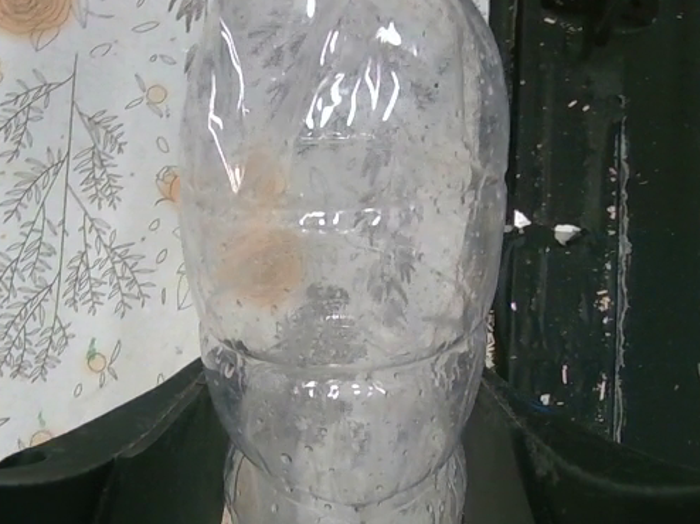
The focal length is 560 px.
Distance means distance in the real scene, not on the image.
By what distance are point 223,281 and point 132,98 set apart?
22.0 cm

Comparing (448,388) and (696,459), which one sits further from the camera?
(696,459)

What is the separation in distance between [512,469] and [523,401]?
0.023 m

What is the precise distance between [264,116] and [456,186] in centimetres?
3.0

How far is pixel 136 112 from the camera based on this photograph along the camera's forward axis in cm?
27.2

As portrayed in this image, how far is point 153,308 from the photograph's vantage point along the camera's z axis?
26.0 cm

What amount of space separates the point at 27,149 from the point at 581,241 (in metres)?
0.286

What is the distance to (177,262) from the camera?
0.265 meters

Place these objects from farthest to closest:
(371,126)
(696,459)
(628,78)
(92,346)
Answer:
1. (628,78)
2. (696,459)
3. (92,346)
4. (371,126)

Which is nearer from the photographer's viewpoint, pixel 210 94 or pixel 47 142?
pixel 210 94

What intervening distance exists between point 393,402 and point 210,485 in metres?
0.050

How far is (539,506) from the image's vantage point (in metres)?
0.070

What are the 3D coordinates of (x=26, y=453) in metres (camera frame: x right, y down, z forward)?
(-0.046, 0.027, 0.077)

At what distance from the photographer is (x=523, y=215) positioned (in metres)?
0.306

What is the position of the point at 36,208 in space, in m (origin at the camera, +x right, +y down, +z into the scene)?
(-0.145, -0.025, 0.257)

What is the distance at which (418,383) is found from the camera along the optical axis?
87mm

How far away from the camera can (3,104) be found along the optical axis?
262 millimetres

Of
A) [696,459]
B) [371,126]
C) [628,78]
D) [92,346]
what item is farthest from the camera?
[628,78]

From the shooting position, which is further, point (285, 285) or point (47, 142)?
point (47, 142)

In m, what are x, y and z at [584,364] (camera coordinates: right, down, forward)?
(0.127, 0.056, 0.298)

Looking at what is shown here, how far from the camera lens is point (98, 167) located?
26.5cm

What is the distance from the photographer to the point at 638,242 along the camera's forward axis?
310 mm
